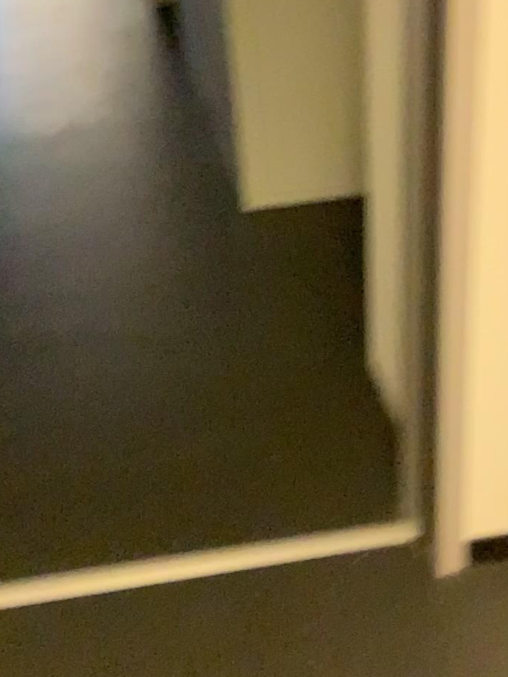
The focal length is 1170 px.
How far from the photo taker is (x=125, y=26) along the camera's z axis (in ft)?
13.9

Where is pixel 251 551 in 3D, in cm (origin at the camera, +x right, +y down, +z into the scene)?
(0, 31, 173)

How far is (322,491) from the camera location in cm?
184

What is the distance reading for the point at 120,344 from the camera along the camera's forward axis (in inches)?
90.3

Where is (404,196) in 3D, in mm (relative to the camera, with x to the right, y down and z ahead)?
(193, -182, 1481)

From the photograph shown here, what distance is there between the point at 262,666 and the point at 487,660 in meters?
0.29

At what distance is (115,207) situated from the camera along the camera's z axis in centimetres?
286

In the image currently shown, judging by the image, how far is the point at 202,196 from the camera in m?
2.89

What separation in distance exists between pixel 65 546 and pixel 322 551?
383 millimetres

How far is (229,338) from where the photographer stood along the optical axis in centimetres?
228

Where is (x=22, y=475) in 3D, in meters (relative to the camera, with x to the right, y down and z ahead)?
(-0.38, 0.22, 1.93)

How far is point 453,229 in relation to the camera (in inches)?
55.1

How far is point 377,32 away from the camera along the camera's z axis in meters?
1.63

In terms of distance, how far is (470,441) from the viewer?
156 centimetres
